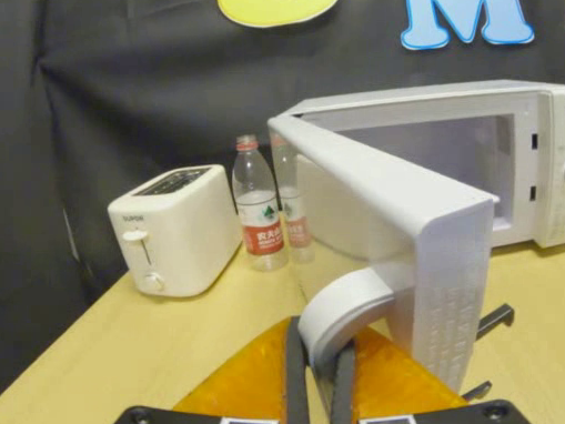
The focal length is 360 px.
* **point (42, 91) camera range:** 30 in
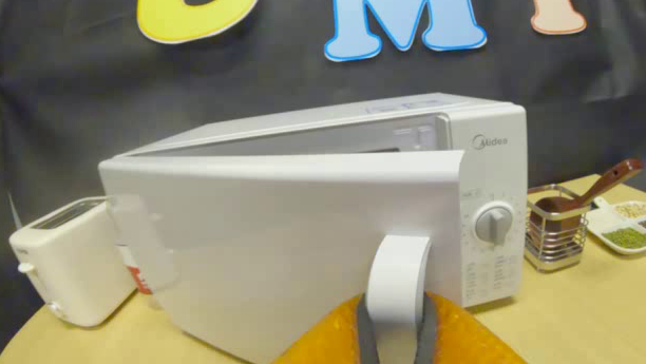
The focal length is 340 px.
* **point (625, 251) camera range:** 14 in
